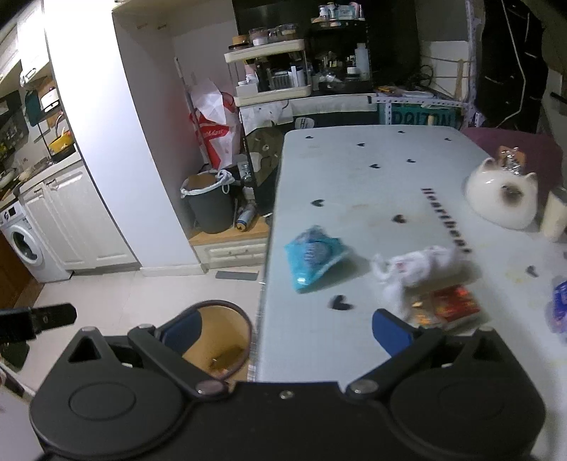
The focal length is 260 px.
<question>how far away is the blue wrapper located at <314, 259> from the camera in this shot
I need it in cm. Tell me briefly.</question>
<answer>Roughly 38.0 cm from the viewpoint.</answer>
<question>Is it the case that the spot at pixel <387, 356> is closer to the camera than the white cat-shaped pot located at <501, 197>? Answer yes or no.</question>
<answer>Yes.</answer>
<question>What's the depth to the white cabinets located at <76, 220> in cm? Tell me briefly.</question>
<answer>Depth: 127.5 cm.</answer>
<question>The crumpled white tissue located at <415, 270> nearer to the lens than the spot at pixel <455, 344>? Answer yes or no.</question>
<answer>No.</answer>
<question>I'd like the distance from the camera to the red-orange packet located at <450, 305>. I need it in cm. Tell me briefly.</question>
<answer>Roughly 29.6 cm from the viewpoint.</answer>
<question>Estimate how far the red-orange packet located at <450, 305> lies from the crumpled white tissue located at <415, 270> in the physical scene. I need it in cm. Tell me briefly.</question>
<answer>~7.0 cm</answer>
